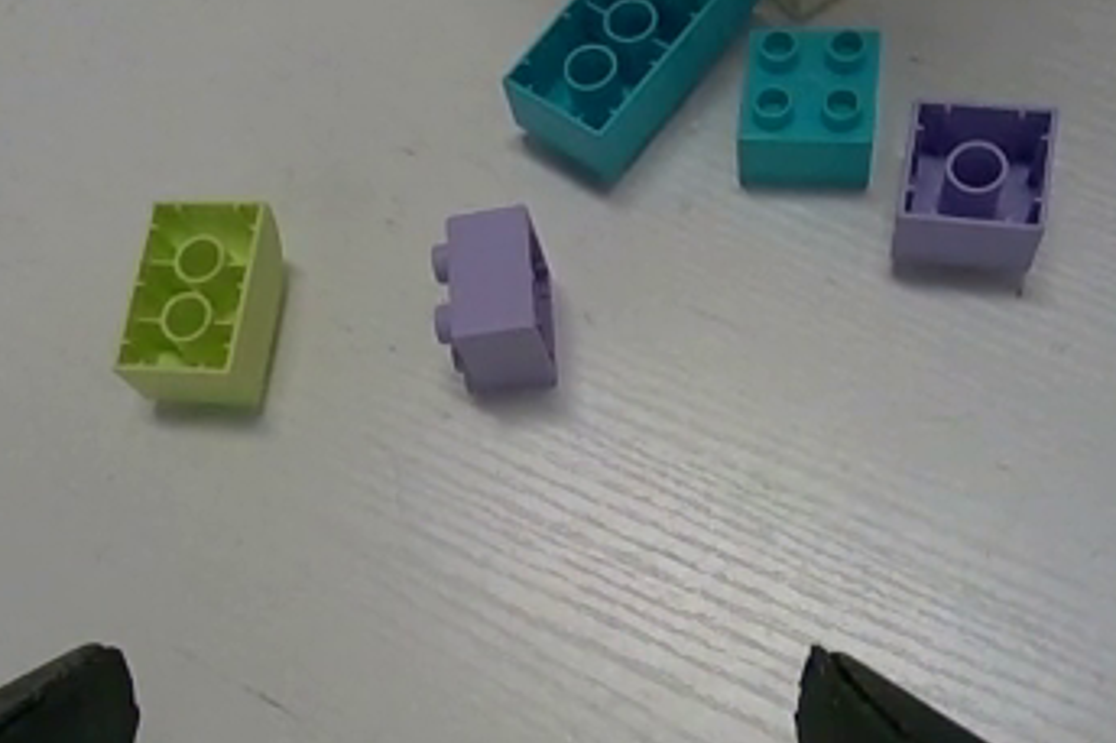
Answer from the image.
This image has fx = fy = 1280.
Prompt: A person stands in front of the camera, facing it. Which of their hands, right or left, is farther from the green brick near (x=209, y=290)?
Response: Left.

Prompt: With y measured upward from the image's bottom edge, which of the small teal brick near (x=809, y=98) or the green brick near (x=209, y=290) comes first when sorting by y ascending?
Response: The green brick.

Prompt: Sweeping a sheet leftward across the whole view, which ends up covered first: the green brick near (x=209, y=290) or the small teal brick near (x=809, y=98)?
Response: The small teal brick.

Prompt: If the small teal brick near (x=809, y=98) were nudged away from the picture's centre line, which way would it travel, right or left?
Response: Right.

